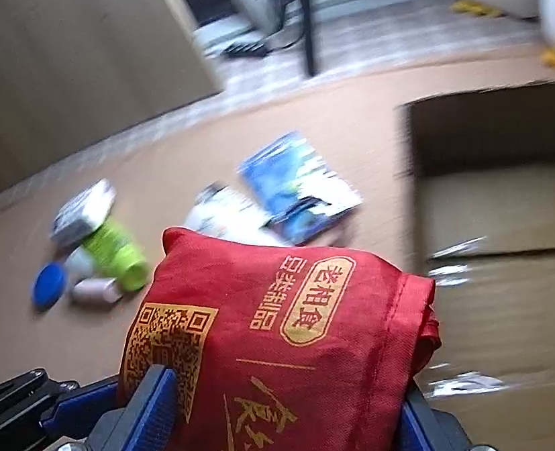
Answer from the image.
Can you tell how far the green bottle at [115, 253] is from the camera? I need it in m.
0.373
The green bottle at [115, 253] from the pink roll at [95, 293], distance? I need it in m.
0.043
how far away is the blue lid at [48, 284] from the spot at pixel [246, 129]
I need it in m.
0.276
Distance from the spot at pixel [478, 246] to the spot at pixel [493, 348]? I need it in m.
0.069
